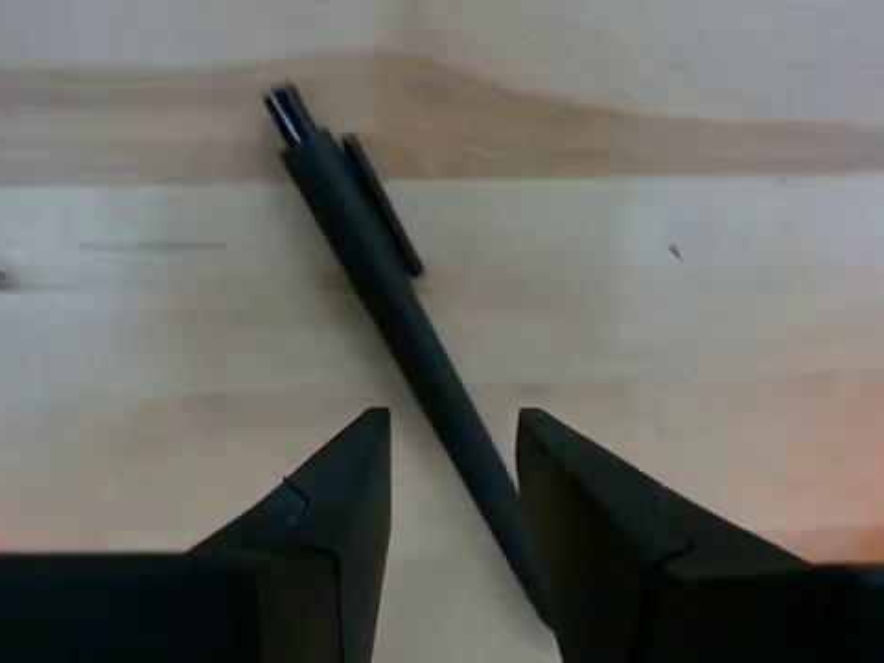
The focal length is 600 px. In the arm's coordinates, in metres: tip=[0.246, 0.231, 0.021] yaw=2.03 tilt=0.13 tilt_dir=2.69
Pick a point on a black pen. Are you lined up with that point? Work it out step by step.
Black pen: at (404, 323)
Where the gripper would land: (447, 405)
Gap right in the picture: about -0.009 m
Gap up in the picture: about 0.019 m
Picture right, in the arm's axes = (cos(yaw), sin(yaw)) = (cos(2.03), sin(2.03)) = (-0.443, 0.896)
Picture up, in the arm's axes = (-sin(yaw), cos(yaw)) = (-0.896, -0.443)
Move = gap right * picture right + gap up * picture up = -0.009 * (-0.443, 0.896) + 0.019 * (-0.896, -0.443) = (-0.013, -0.016) m
Target = tip + move = (0.246, 0.231) + (-0.013, -0.016) = (0.233, 0.215) m
Length of the move = sqrt((-0.013)^2 + (-0.016)^2) = 0.021 m
Lined up (within 0.02 m)? 0.021 >= 0.02, so no
